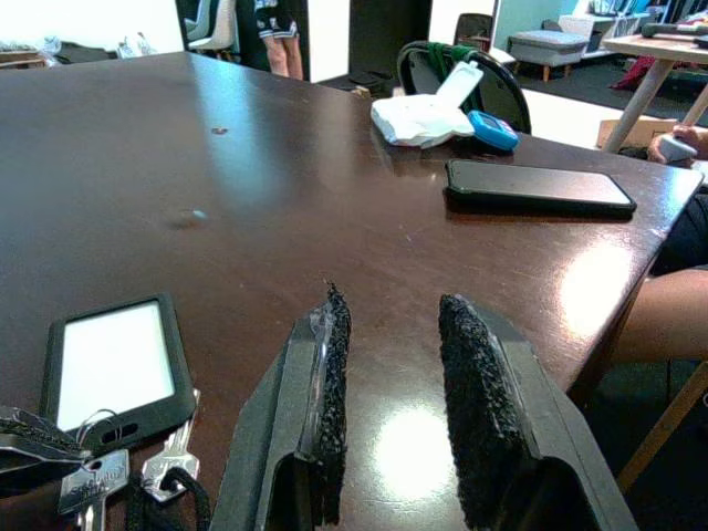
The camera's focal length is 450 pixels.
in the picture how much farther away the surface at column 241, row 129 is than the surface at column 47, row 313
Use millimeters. I'd say 311 mm.
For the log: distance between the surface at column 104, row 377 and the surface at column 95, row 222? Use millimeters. Close to 202 mm.
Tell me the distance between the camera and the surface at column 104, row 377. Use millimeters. Looks like 229 mm.
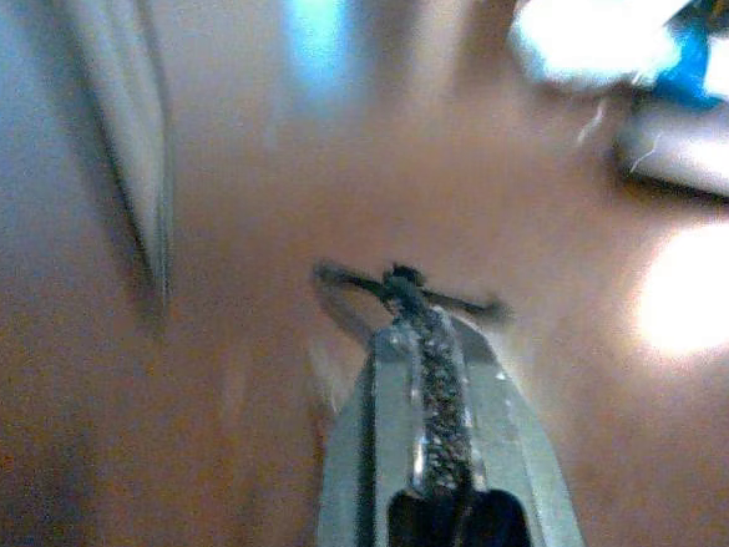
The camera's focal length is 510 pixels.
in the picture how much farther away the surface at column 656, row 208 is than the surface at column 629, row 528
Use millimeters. I'd say 139 mm.
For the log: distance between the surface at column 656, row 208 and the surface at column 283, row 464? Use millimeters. Close to 248 mm.
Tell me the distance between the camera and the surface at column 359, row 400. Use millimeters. Looks like 81 mm.
